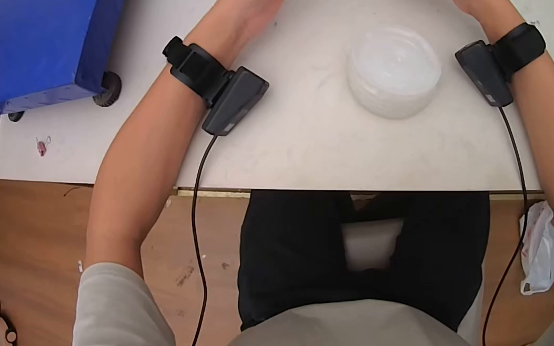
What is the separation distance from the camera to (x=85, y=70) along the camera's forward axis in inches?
10.83

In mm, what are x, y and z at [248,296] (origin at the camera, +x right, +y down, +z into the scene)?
(-54, 219, 548)

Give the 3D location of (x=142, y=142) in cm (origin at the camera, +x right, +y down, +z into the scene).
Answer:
(-12.1, -2.7, 27.2)

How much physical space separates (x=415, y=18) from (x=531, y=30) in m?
0.13

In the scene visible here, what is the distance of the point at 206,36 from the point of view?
26.8cm

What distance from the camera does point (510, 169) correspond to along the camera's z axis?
0.27 m

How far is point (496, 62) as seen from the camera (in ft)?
0.80

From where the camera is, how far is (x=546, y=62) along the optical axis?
0.21m

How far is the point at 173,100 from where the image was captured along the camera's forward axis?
0.904 ft

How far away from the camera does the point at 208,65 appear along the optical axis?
27.3cm

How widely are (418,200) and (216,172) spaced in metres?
0.39

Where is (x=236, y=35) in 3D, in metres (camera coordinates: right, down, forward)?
(-0.039, -0.126, 0.276)

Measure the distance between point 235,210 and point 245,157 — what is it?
0.74 meters

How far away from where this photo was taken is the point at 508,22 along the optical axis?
0.21m

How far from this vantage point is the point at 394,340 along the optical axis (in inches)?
12.49

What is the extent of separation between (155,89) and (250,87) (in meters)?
0.09
